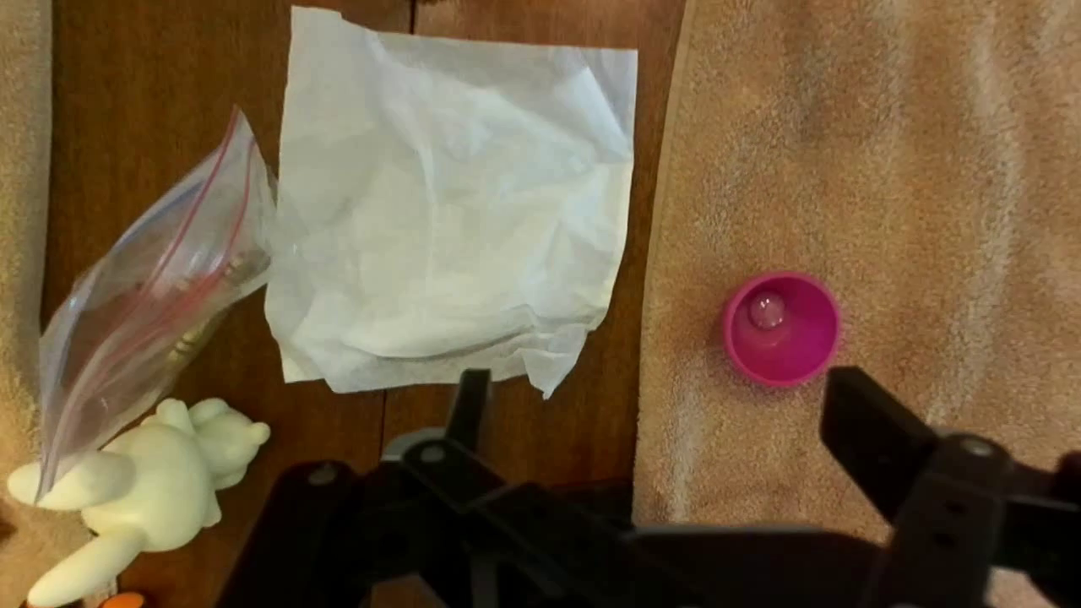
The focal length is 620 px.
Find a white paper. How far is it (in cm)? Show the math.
Location: (459, 140)
Edge pixels: (279, 195), (626, 227)
Size in pixels = sqrt((626 - 279)^2 + (227 - 195)^2) = 348 px
Actual size: about 19.0 cm
Depth = focal length * actual size / size in pixels = 620 * 19.0 / 348 = 33.9 cm
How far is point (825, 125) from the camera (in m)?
0.32
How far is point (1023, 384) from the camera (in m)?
0.35
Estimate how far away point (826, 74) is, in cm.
32.0
